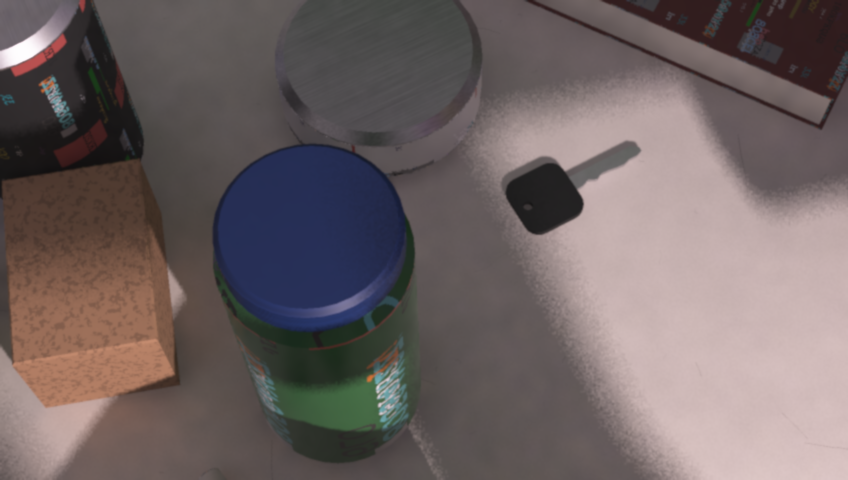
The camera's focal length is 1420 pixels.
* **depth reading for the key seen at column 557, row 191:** 58.4 centimeters.
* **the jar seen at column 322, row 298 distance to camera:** 40.9 centimeters.
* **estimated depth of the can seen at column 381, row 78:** 57.1 centimeters.
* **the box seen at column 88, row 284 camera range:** 51.9 centimeters.
